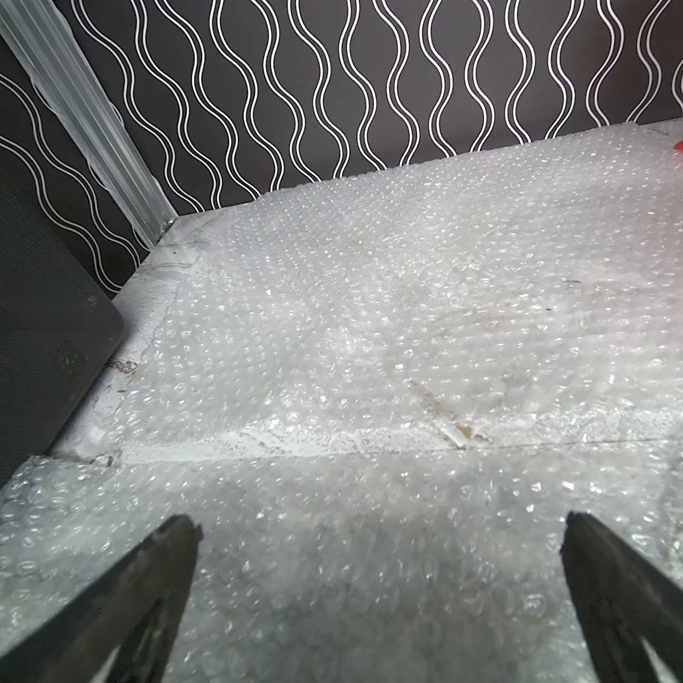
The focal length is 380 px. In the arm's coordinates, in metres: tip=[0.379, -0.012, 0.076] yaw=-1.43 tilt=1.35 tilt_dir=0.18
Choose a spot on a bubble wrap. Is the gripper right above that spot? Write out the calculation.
Bubble wrap: at (379, 567)
Where the gripper would land: (421, 627)
Offset right in the picture ≈ -0.015 m
Offset up in the picture ≈ 0.019 m
Picture right, in the arm's axes = (cos(yaw), sin(yaw)) = (cos(-1.43), sin(-1.43)) = (0.140, -0.990)
Picture up, in the arm's axes = (-sin(yaw), cos(yaw)) = (0.990, 0.140)
Move = offset right · picture right + offset up · picture up = -0.015 · (0.140, -0.990) + 0.019 · (0.990, 0.140) = (0.017, 0.018) m
Goal = tip + move = (0.379, -0.012) + (0.017, 0.018) = (0.396, 0.006) m
Distance to move = √(0.017² + 0.018²) = 0.025 m
Lined up (within 0.02 m)? 0.025 ≥ 0.02, so no
